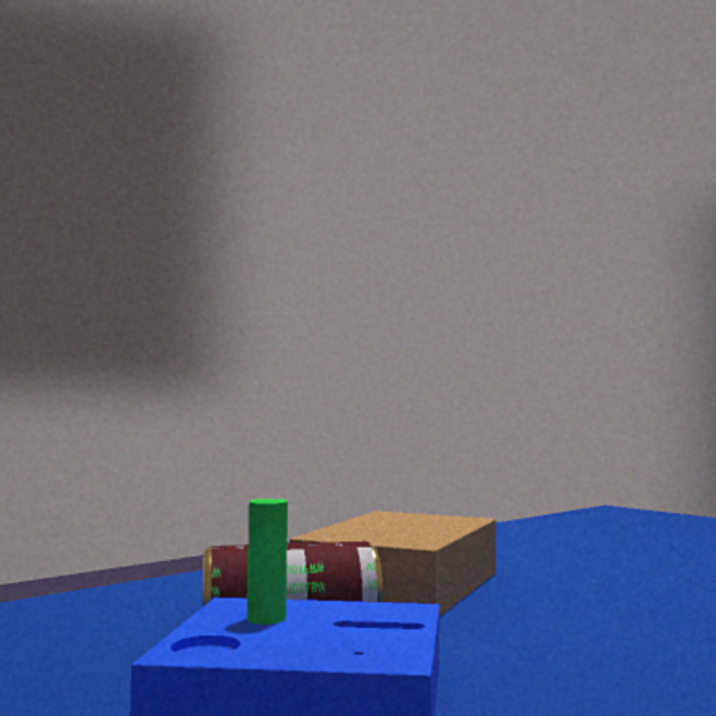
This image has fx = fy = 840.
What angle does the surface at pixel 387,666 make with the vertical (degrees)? 89°
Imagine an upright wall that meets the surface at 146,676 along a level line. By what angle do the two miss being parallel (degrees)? 0°
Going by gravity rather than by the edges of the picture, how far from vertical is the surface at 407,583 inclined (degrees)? 0°
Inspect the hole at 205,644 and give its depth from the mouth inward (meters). 0.006 m
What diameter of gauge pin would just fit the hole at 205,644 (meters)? 0.037 m
